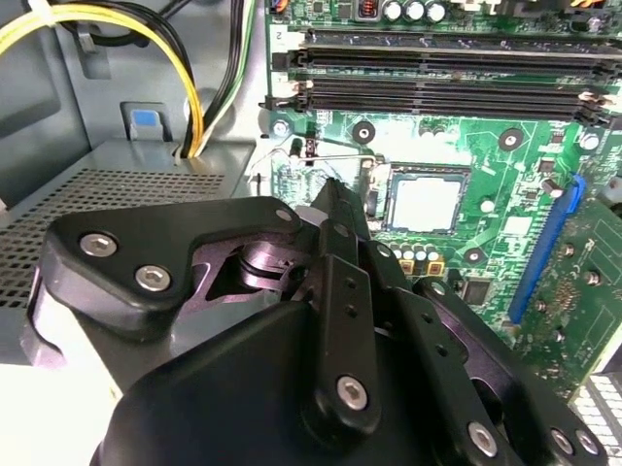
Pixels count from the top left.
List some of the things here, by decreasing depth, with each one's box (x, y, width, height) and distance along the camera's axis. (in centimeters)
1. silver metal computer case: [0, 0, 622, 458]; 22.0 cm
2. green expansion card: [265, 0, 357, 398]; 19.8 cm
3. black cable: [50, 0, 141, 48]; 19.1 cm
4. perforated metal power supply: [0, 141, 252, 172]; 18.3 cm
5. black cable: [203, 0, 42, 129]; 17.4 cm
6. black cable: [69, 0, 125, 157]; 13.8 cm

